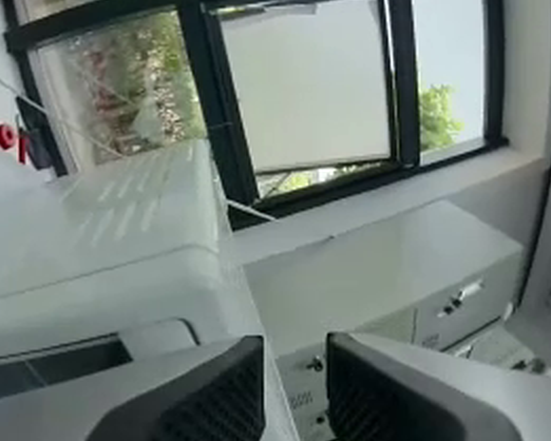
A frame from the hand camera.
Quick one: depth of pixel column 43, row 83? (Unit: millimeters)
998
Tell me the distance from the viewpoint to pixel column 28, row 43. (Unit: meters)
0.868
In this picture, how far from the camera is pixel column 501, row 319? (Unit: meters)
1.060
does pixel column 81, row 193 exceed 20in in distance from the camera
no
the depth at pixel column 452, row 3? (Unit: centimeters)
124.3
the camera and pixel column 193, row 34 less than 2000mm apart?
yes
